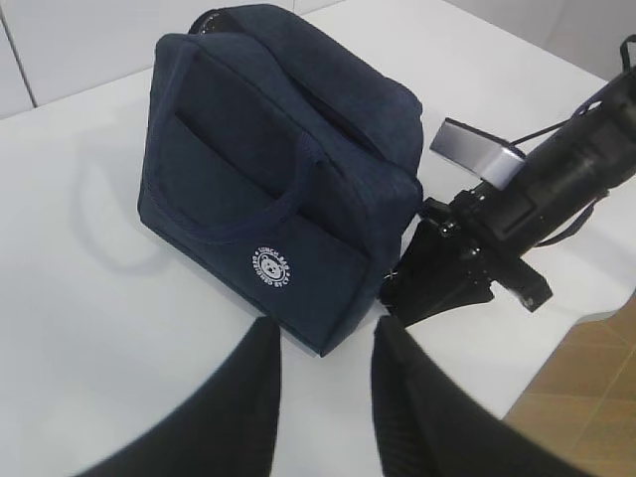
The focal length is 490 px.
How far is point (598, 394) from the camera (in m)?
1.22
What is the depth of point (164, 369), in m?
0.39
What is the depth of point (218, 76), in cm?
32.5
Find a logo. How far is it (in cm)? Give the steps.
Position in the image: (272, 268)
Endpoints: (255, 251), (287, 283)
Span in pixels = √((287 - 255)² + (283 - 251)²) = 45 px
Actual span ≈ 3.5 cm
Depth = focal length × actual span / span in pixels = 490 × 3.5 / 45 = 38.1 cm
